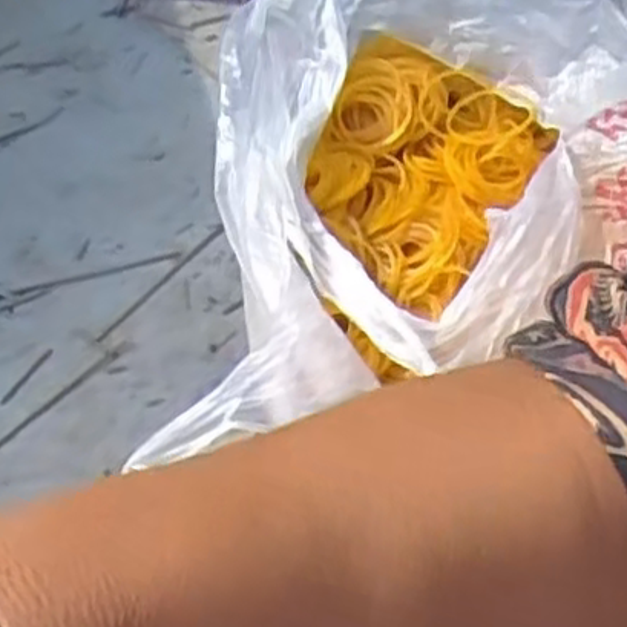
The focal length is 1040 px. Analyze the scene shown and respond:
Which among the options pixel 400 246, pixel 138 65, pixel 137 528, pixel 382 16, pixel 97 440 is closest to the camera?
pixel 137 528

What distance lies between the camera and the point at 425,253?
49.9 centimetres

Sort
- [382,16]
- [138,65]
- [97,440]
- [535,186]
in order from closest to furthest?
[535,186]
[382,16]
[97,440]
[138,65]

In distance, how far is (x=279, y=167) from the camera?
0.497m

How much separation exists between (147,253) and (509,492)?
2.472 ft

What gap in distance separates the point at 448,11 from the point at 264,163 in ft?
0.475

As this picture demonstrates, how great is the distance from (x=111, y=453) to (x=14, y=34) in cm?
52.9

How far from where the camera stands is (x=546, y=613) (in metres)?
0.218

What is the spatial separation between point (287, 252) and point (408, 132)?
0.119 metres

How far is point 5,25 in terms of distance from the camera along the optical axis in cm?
111.7

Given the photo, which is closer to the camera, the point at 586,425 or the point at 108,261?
the point at 586,425

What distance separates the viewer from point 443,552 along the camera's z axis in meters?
0.200

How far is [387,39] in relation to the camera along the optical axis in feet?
1.848

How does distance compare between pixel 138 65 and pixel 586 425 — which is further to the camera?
pixel 138 65

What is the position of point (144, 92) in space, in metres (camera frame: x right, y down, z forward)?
(-0.169, -0.221, 1.028)

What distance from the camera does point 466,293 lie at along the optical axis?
0.446 m

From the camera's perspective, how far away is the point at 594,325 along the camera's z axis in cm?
23.7

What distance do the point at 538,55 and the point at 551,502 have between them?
370 mm

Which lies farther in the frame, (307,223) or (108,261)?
(108,261)

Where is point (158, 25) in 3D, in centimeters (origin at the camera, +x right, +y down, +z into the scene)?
(-16.7, -31.1, 110.2)

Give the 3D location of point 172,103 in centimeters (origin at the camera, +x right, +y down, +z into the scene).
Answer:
(-14.3, -21.2, 103.7)

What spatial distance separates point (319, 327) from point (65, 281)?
1.642ft

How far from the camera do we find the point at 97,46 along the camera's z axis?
102.7cm
